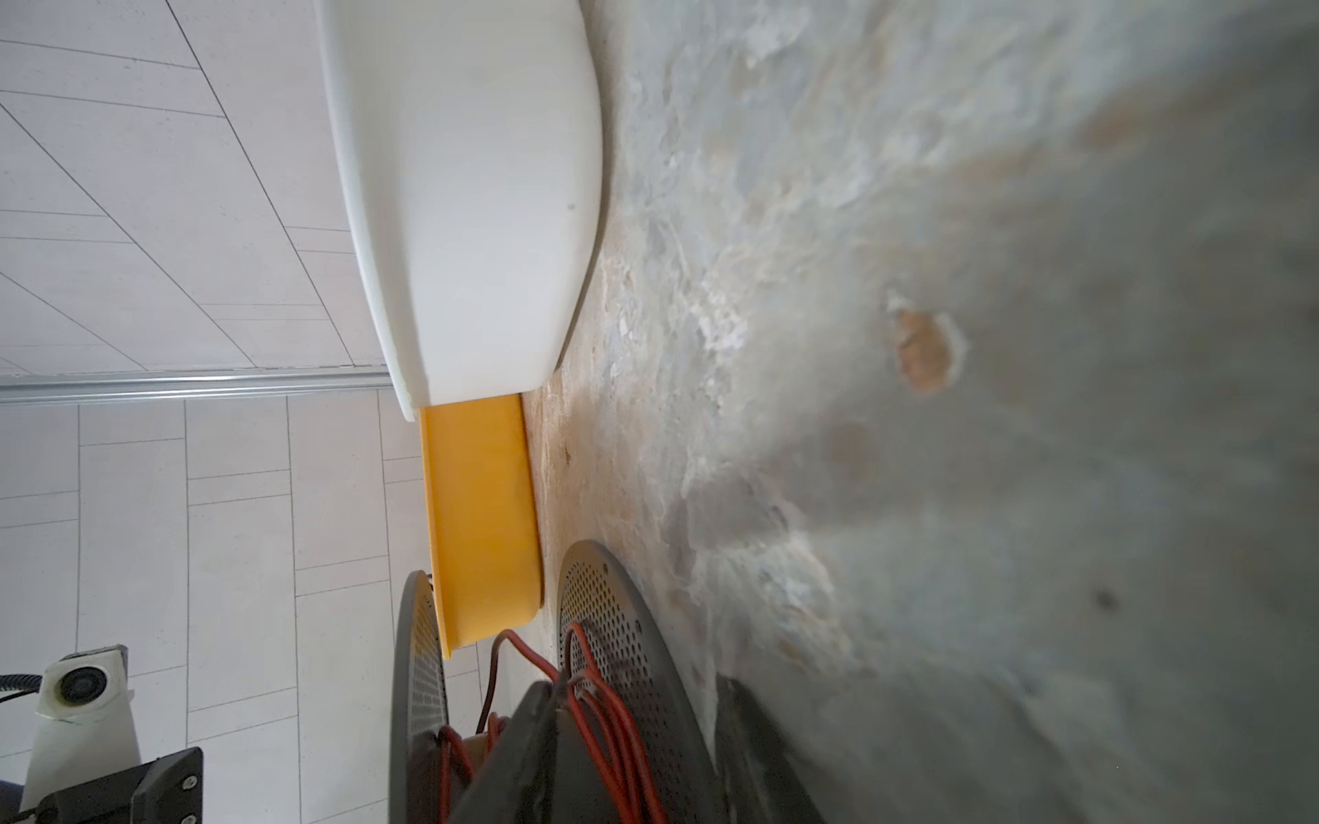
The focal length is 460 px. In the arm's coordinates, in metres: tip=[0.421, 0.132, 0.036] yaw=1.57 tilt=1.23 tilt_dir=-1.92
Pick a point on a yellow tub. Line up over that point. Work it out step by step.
Yellow tub: at (474, 436)
Where the gripper would land: (716, 685)
Offset right in the image ≈ -0.236 m
Offset up in the image ≈ 0.026 m
Image right, in the arm's axes = (cos(yaw), sin(yaw)) = (cos(1.57), sin(1.57)) = (0.001, 1.000)
Image up, in the arm's axes = (-sin(yaw), cos(yaw)) = (-1.000, 0.001)
Move = offset right × image right + offset up × image up = -0.236 × (0.001, 1.000) + 0.026 × (-1.000, 0.001) = (-0.026, -0.236) m
Target = tip + move = (0.421, 0.132) + (-0.026, -0.236) = (0.395, -0.104) m
Length of the move = √((-0.026)² + (-0.236)²) = 0.237 m
Lined up before the move (within 0.02 m)? 0.237 ≥ 0.02, so no
